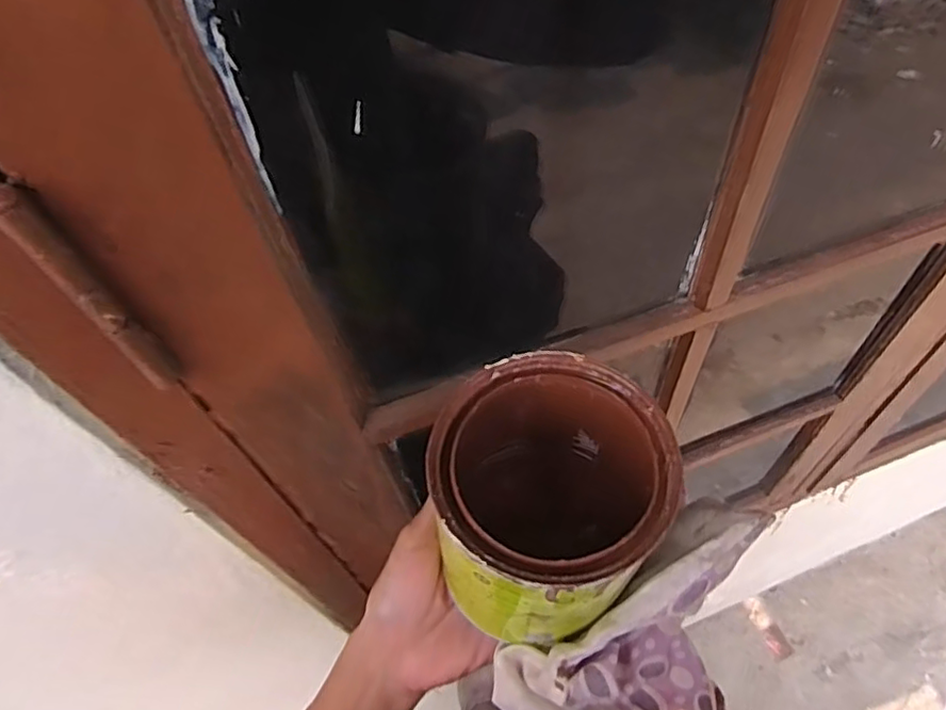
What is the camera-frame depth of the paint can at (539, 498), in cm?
31.3
